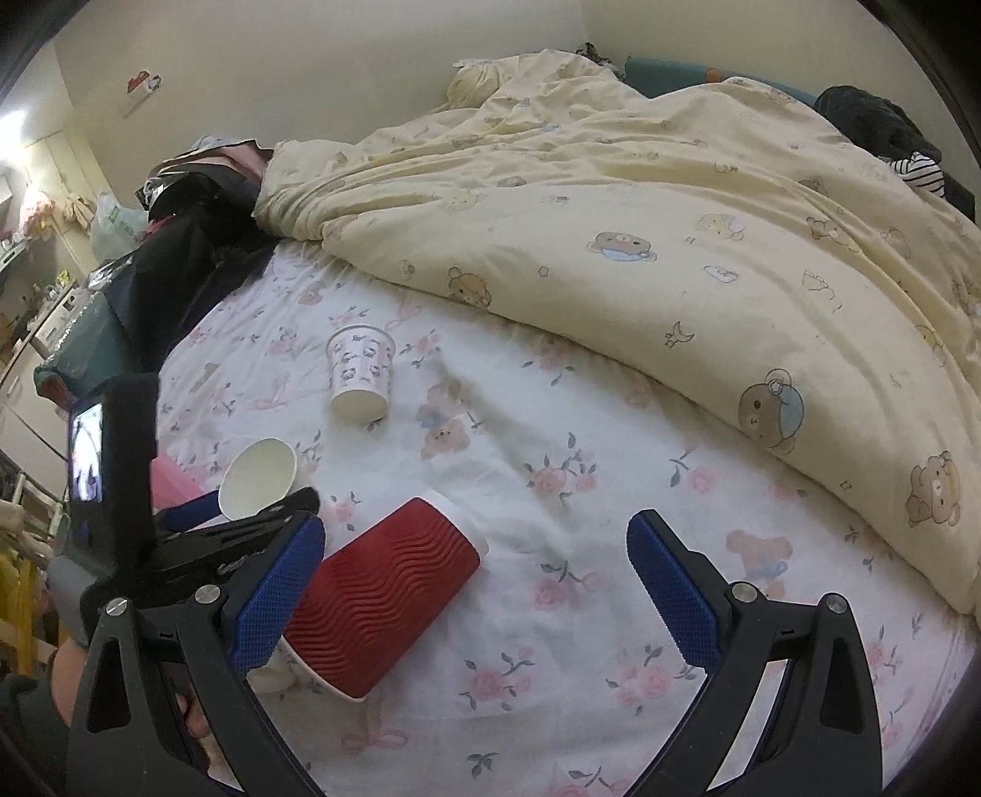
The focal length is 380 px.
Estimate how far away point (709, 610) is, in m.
0.061
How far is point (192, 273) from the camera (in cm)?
64.9
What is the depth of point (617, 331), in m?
0.260
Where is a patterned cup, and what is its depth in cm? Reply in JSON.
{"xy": [359, 350], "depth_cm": 32.5}
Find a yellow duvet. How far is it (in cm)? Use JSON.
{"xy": [706, 236], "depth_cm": 27.8}
